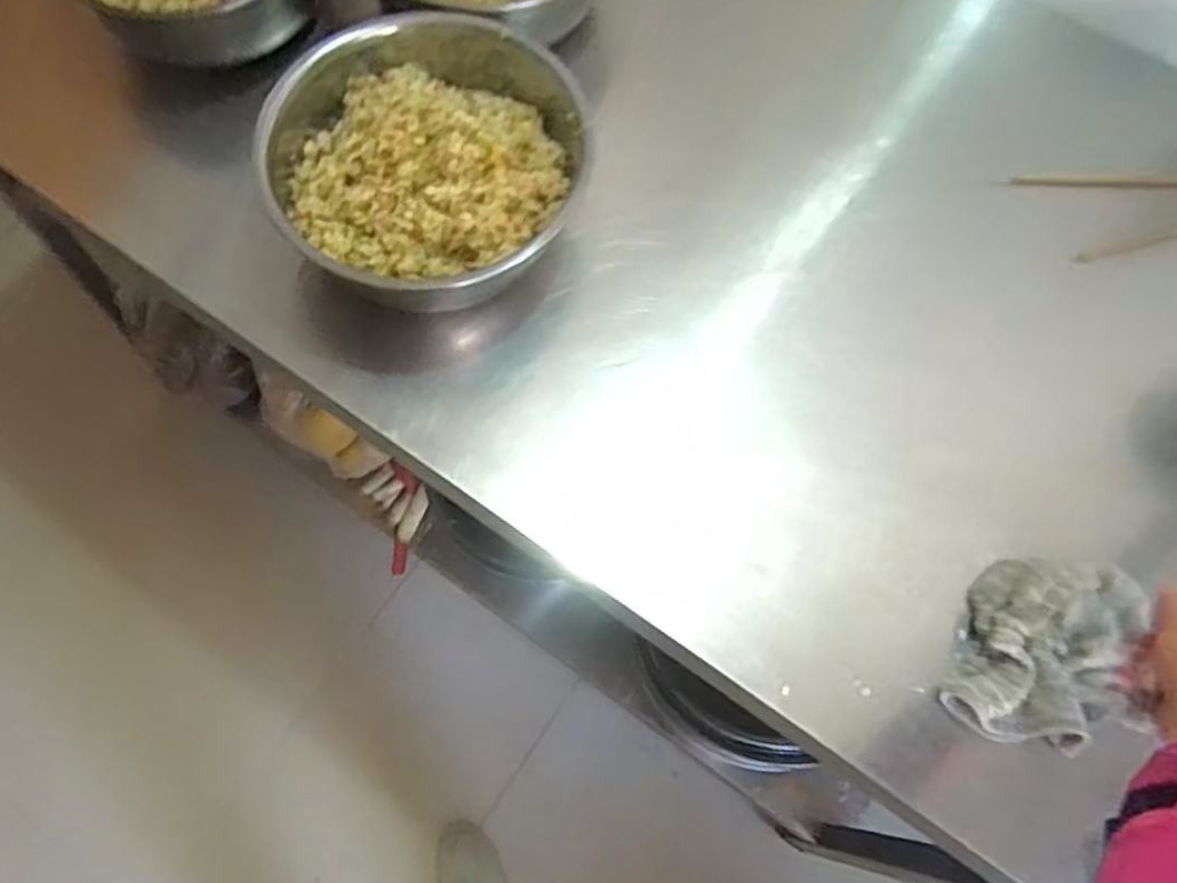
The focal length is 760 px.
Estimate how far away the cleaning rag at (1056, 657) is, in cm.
58.0
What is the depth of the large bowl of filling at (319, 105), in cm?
68.3
